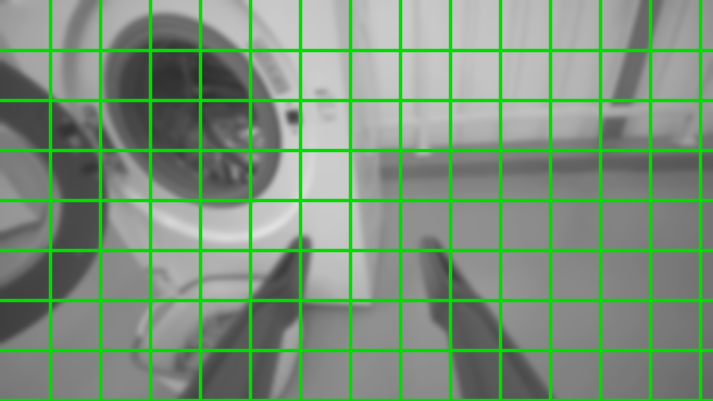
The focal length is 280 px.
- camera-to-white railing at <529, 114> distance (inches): 45.4
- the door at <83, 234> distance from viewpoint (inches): 19.1
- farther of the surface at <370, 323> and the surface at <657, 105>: surface at <657, 105>
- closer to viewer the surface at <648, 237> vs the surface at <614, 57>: surface at <648, 237>
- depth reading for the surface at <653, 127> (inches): 46.8
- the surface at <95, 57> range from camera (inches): 17.4
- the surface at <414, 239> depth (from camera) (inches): 34.7
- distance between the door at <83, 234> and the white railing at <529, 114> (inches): 57.8
